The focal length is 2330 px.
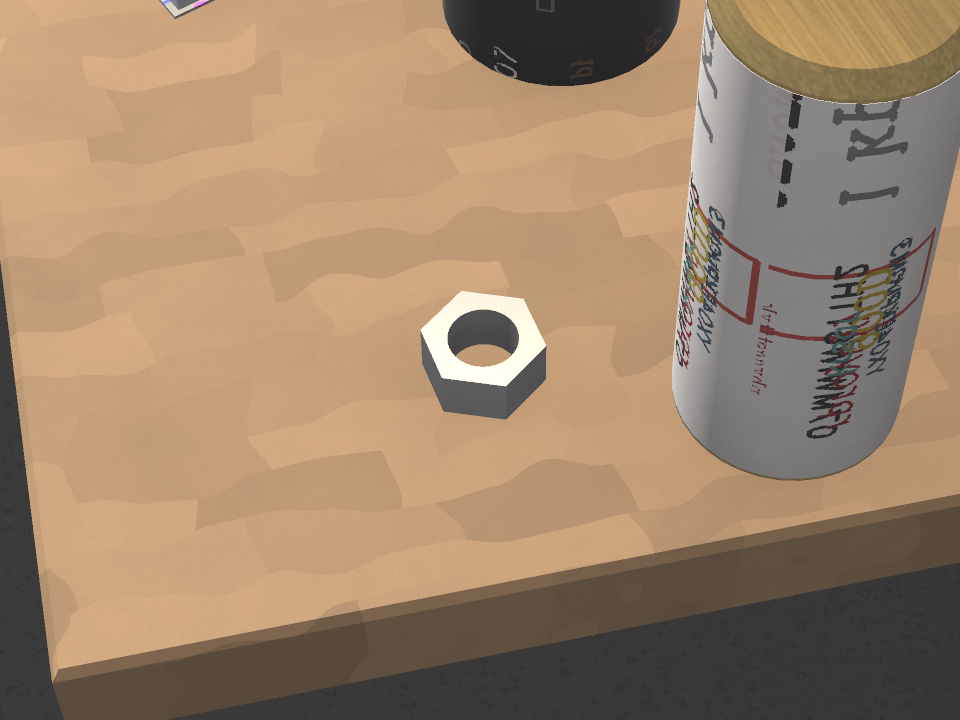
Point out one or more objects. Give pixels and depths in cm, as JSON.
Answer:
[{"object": "nut", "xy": [479, 328], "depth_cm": 55.0}]

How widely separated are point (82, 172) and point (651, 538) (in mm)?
177

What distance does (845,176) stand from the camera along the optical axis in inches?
17.39

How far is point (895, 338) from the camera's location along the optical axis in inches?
19.45

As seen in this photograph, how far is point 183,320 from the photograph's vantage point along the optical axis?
56.1 centimetres

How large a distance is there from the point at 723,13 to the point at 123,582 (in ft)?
0.616

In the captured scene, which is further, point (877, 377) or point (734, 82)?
point (877, 377)

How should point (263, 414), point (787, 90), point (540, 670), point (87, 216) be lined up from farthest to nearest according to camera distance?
point (540, 670) → point (87, 216) → point (263, 414) → point (787, 90)

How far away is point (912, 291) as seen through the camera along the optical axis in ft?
1.589

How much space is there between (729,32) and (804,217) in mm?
42

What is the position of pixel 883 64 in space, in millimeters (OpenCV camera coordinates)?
(74, -54, 425)

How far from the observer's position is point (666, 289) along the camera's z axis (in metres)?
0.564

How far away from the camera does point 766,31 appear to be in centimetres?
43.0

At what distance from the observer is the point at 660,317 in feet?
1.835

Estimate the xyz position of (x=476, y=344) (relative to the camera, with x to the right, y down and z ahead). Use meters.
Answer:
(-0.001, -0.004, 0.555)

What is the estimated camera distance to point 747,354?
19.45 inches

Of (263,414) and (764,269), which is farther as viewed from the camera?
(263,414)

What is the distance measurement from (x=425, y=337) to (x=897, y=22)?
0.500 ft
